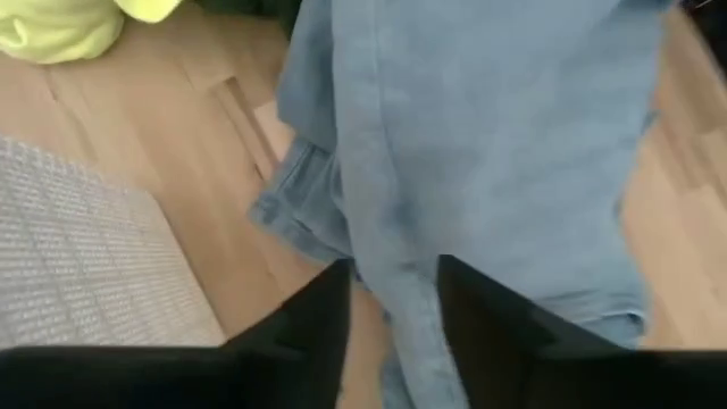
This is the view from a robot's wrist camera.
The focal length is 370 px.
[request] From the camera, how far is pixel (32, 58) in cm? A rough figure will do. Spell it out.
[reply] Twenty-seven centimetres
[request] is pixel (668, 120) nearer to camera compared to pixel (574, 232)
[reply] Nope
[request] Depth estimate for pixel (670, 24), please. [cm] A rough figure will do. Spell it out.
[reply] Thirty-one centimetres
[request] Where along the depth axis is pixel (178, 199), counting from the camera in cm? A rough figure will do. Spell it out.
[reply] Twenty-eight centimetres
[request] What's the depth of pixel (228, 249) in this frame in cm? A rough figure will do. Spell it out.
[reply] Twenty-eight centimetres
